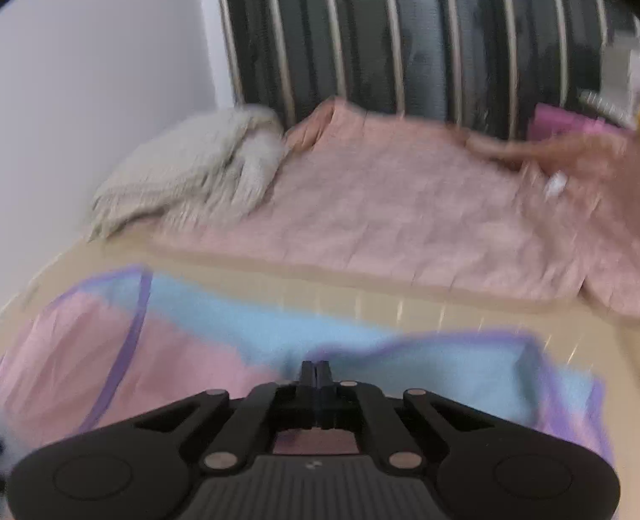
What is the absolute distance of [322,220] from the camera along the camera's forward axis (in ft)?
1.373

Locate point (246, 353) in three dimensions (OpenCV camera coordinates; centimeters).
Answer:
(-5.7, 7.2, 23.1)

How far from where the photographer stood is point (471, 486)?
40 millimetres

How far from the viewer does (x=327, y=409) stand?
89 mm

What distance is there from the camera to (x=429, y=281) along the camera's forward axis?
26.2 cm

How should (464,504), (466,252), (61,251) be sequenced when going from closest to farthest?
(464,504), (466,252), (61,251)

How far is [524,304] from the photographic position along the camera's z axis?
218 mm

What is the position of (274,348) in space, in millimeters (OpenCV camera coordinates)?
(-35, 67, 231)

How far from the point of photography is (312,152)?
2.285ft

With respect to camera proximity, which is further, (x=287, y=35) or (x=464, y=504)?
(x=287, y=35)

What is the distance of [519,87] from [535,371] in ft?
2.264

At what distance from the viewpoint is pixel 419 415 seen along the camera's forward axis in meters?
0.072

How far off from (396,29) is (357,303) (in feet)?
2.263

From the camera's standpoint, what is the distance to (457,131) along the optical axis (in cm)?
64.7

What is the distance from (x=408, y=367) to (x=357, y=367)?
1.35 inches

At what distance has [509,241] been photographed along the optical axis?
0.973ft

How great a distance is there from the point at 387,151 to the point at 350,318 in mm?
548

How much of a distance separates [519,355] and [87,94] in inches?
30.15

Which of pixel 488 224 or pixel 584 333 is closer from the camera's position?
pixel 584 333

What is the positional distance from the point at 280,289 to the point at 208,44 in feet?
2.909

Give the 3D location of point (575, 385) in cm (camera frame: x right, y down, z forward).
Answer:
(16.8, 7.5, 14.2)

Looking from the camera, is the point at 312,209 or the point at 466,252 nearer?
the point at 466,252

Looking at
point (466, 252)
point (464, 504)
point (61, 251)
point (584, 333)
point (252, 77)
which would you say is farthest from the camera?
point (252, 77)
